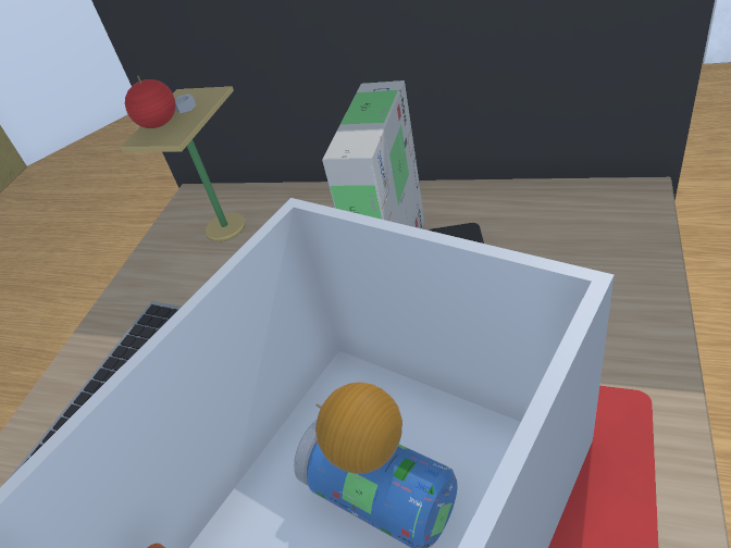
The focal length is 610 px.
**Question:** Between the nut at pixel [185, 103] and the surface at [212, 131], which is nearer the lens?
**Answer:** the nut at pixel [185, 103]

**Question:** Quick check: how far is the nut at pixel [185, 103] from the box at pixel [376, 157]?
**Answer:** 33.0cm

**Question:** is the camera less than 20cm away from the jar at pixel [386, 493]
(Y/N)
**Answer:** N

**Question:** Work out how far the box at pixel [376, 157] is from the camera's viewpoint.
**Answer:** 64.3cm

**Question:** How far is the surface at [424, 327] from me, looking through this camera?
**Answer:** 60.2cm

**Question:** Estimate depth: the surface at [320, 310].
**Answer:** 67.2cm

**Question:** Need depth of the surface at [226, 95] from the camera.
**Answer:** 84.9cm

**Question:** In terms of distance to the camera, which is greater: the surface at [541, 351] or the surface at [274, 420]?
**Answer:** the surface at [274, 420]

